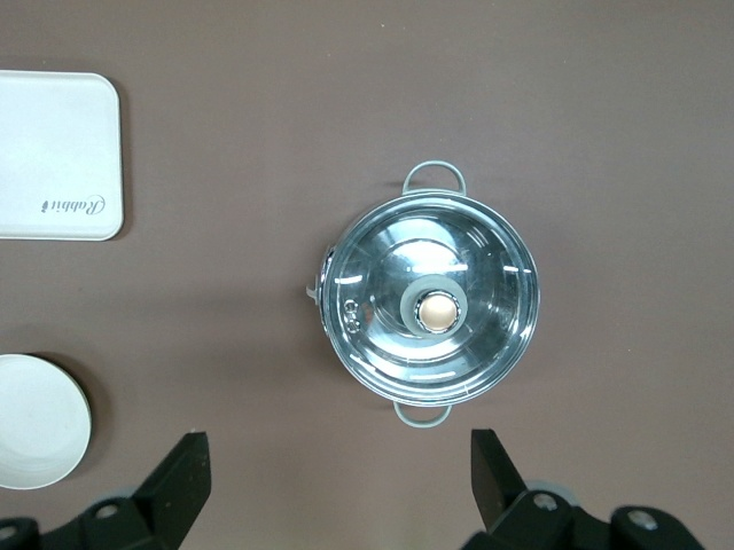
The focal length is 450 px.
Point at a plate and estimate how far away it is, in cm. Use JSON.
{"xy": [44, 407], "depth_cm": 63.6}
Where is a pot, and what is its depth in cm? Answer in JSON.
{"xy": [427, 295], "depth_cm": 44.6}
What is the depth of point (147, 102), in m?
0.592
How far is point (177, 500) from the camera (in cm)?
12.4
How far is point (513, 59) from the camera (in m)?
0.590
